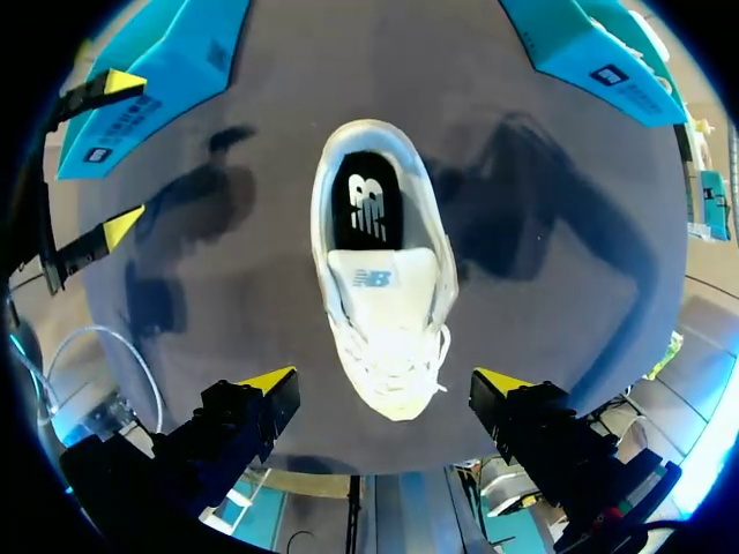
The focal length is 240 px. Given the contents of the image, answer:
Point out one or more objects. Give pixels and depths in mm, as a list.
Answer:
- sneaker (381, 300): 152 mm

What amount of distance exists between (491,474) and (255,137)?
90.36 inches

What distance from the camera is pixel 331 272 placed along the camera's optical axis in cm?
15.1

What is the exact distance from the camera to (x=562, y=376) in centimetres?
31.2

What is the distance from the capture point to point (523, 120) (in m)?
0.210

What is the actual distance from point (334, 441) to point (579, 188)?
51.6 cm

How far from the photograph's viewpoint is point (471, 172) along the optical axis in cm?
22.9

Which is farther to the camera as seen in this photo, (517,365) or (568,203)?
(517,365)

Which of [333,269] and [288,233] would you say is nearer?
[333,269]

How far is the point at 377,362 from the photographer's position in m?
0.180

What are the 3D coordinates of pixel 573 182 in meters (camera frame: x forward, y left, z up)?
(0.231, -0.248, 0.134)

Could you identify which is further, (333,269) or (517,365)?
(517,365)

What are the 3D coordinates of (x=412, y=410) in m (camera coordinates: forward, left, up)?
(0.224, -0.027, -0.129)

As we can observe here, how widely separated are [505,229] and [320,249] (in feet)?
0.665

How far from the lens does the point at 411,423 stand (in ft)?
1.024

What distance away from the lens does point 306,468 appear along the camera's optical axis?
34.2 cm

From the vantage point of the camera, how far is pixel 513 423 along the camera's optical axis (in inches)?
2.45

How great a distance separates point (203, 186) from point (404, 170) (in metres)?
0.248
